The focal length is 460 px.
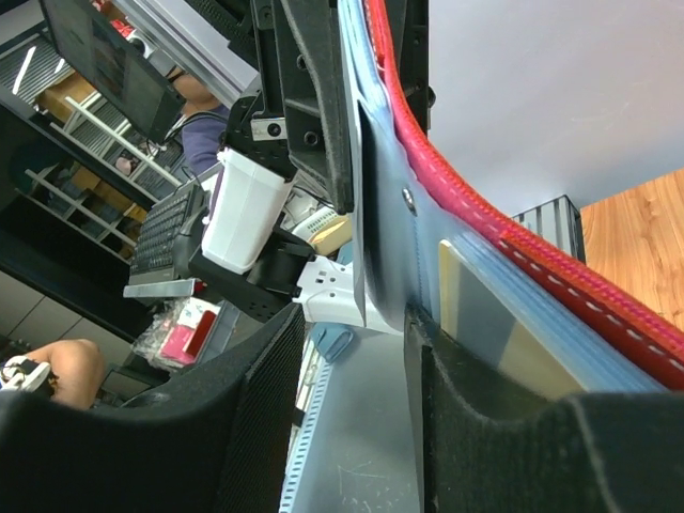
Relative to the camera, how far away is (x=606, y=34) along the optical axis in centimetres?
51.0

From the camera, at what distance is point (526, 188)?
0.697 m

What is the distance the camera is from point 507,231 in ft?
0.272

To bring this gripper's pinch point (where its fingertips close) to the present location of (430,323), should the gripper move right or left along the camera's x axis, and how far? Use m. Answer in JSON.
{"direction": "right", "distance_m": 0.019}

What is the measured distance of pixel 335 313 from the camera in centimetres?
49.8

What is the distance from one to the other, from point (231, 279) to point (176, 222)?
247 millimetres

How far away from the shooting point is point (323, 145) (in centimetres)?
19.1

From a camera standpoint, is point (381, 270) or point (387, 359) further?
point (387, 359)

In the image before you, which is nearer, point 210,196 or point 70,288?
point 210,196

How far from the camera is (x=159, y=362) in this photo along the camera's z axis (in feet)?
11.246

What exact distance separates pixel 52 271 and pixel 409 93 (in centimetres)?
435.9

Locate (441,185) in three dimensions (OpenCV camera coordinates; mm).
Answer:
(20, -14, 90)

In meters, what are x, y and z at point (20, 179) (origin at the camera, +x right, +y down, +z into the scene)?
(-2.712, -0.658, 4.051)

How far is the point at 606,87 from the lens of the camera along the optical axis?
55.3 cm

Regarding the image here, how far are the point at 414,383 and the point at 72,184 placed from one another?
4.822 m

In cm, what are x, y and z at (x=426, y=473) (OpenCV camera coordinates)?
(1.7, 4.3, 8.9)

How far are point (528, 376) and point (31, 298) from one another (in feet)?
14.435

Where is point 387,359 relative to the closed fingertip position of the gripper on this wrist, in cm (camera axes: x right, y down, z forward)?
(7.3, 15.3, 61.6)

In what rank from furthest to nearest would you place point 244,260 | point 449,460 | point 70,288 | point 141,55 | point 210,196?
point 70,288
point 210,196
point 141,55
point 244,260
point 449,460

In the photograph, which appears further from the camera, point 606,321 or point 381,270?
point 381,270

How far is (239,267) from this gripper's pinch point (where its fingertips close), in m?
0.351

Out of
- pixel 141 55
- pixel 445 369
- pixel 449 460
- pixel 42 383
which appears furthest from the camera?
pixel 42 383

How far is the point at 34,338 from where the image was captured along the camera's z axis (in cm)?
394.9

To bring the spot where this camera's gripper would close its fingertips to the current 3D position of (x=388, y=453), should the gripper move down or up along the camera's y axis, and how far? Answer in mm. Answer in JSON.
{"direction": "down", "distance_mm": 256}

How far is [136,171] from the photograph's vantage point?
409.1cm

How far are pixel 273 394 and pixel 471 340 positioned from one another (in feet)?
0.148
